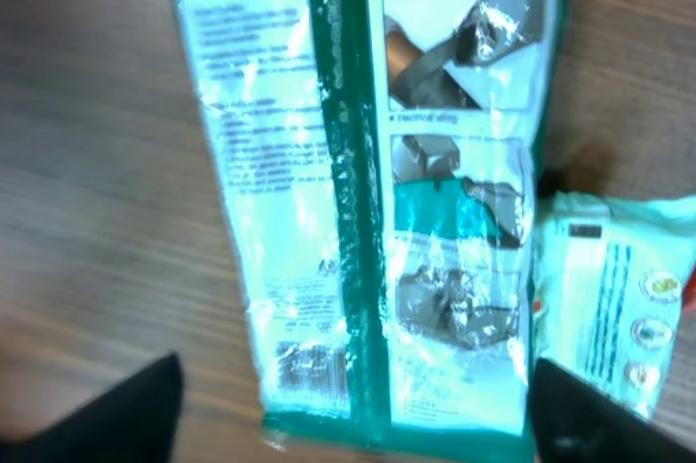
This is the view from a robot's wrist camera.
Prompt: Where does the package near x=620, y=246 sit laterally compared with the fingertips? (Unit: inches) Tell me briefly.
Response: Roughly 3.6 inches right.

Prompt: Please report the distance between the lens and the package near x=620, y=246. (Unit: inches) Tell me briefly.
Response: 6.1 inches.

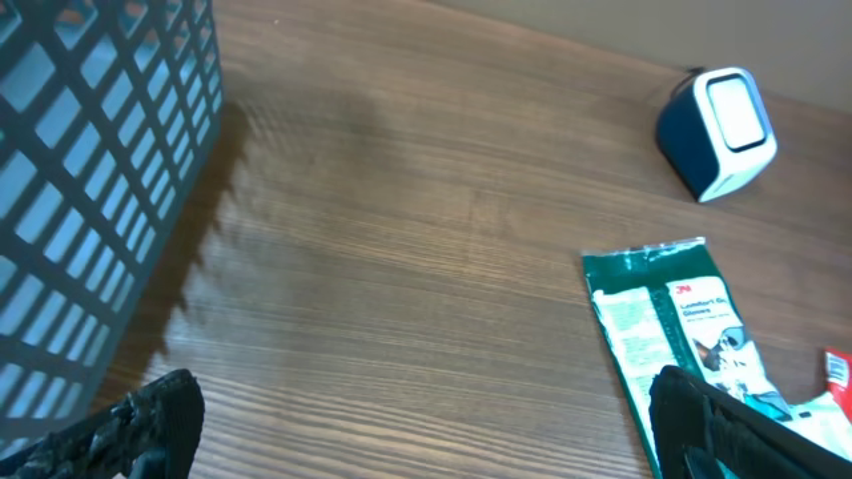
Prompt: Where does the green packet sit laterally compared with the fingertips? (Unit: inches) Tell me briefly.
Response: Roughly 8.7 inches right.

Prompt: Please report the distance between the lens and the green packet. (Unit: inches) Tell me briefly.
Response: 15.7 inches.

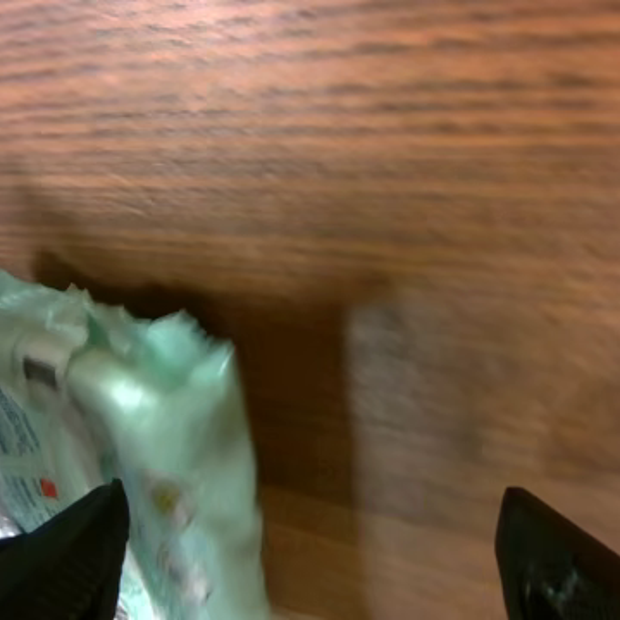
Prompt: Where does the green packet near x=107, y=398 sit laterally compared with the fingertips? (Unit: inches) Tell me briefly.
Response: Roughly 1.4 inches left.

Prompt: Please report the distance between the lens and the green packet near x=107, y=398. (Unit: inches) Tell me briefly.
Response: 3.9 inches.

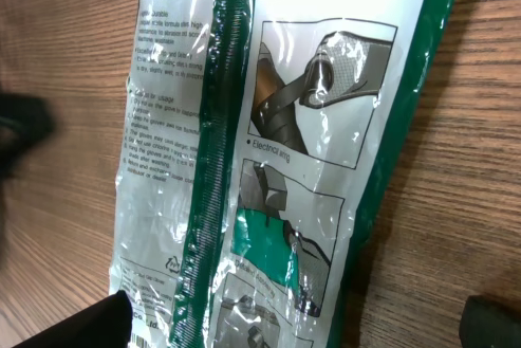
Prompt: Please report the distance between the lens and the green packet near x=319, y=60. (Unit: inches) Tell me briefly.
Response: 3.9 inches.

